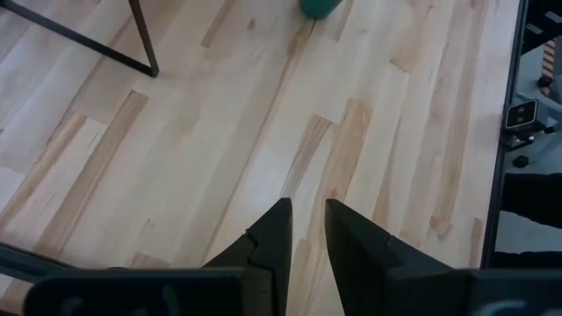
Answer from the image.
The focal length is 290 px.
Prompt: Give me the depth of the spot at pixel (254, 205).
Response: 35.2 centimetres.

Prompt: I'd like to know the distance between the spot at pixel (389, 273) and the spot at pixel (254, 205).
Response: 30.3 centimetres.

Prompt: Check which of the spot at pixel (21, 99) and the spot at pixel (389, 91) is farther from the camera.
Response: The spot at pixel (389, 91).

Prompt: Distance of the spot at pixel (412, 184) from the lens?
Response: 41.4 centimetres.

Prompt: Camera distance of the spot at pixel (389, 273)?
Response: 5.6 centimetres.

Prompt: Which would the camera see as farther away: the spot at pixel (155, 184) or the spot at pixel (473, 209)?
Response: The spot at pixel (473, 209).

